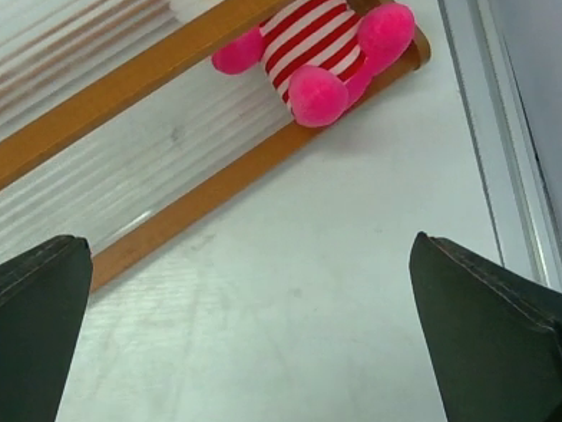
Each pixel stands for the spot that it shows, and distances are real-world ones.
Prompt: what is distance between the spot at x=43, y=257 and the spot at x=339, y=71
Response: 29.5 centimetres

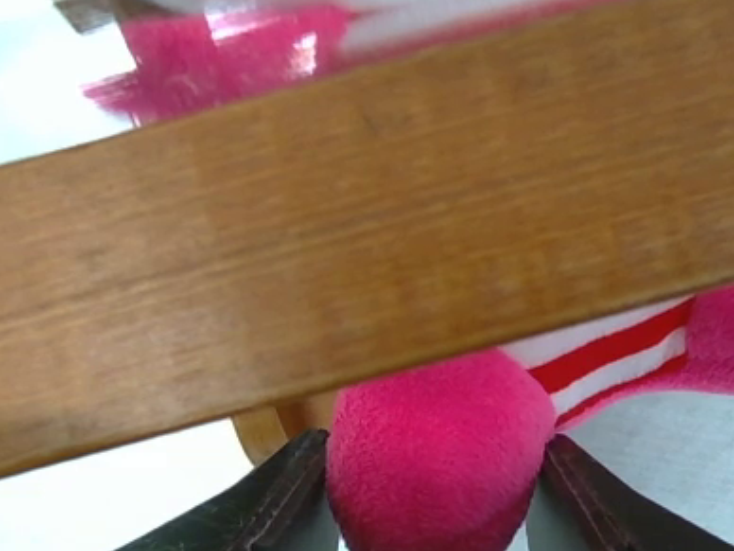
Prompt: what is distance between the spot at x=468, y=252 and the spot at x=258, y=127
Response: 1.5 centimetres

